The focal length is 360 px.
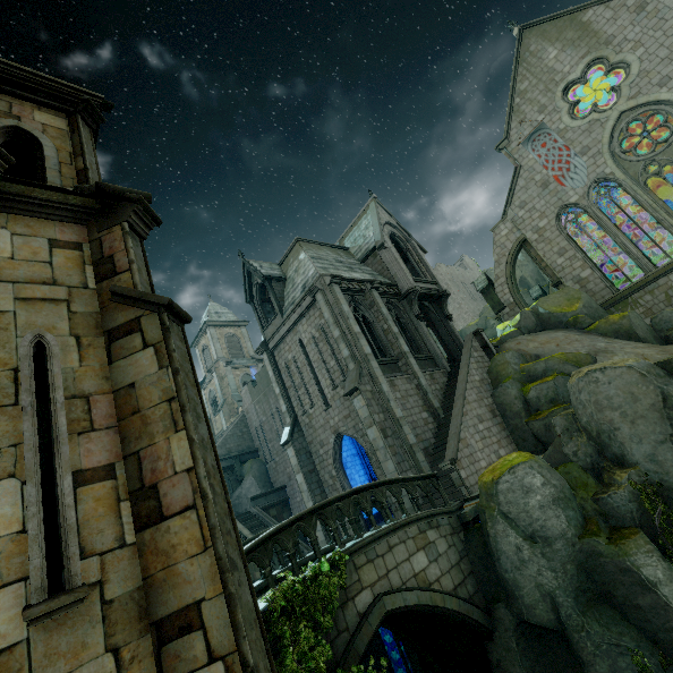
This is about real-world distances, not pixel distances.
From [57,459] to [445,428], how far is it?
54.4 ft

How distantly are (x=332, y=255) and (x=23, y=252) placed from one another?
2157 centimetres

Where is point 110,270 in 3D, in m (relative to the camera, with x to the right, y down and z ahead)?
(-3.52, -1.03, 5.60)

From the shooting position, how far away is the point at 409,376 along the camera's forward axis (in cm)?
1979

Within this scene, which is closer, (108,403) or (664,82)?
(108,403)

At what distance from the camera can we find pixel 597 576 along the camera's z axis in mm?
9418

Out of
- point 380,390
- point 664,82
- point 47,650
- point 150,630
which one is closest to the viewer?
point 47,650

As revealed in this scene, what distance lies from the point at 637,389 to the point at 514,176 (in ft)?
73.4

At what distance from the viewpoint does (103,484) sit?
4190 mm

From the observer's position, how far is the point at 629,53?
22454mm

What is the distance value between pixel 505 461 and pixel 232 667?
10577 millimetres

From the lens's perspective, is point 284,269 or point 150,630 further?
point 284,269

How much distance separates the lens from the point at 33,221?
5.53 meters

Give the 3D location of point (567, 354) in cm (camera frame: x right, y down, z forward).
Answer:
(1125, 85, 1785)

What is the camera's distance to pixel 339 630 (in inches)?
311

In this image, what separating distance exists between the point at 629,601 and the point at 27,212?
14.9m

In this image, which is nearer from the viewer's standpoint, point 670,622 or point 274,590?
point 274,590

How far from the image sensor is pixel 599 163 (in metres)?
23.7

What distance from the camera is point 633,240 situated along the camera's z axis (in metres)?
46.0

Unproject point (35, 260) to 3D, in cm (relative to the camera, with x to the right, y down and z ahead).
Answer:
(-437, -111, 521)

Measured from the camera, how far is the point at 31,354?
4.48 meters

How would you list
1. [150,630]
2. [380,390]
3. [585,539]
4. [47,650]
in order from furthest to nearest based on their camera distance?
1. [380,390]
2. [585,539]
3. [150,630]
4. [47,650]

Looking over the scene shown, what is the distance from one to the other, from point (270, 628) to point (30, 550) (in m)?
5.13
